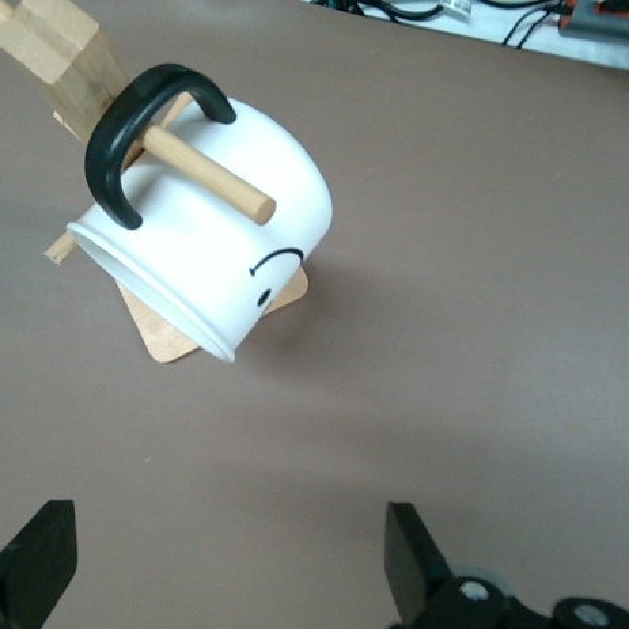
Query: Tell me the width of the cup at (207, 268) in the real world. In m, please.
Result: 0.101 metres
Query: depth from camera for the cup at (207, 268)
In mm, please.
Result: 205 millimetres
